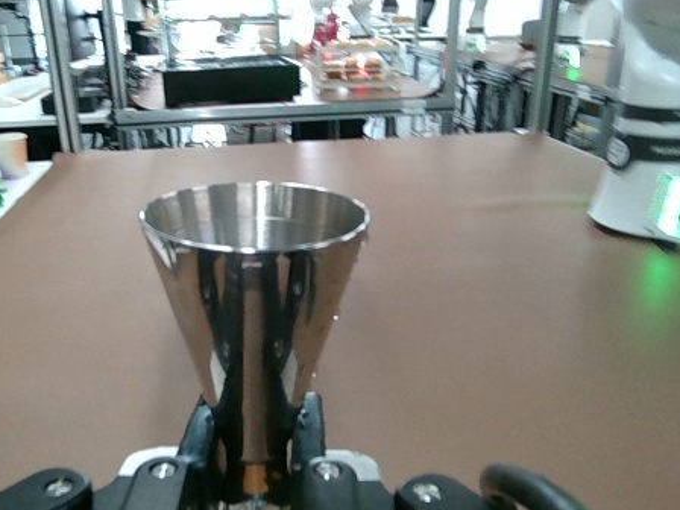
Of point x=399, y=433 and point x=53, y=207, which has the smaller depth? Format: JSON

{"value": "point x=399, y=433"}

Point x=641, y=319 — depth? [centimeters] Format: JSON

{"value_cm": 67.5}

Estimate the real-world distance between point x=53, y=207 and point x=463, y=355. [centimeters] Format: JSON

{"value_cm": 78.0}

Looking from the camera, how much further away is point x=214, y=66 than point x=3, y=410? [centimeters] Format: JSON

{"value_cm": 148.8}

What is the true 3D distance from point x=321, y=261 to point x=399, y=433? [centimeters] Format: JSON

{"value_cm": 41.3}

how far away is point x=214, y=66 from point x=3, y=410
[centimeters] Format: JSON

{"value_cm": 169.5}

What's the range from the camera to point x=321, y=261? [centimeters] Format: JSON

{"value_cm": 11.4}

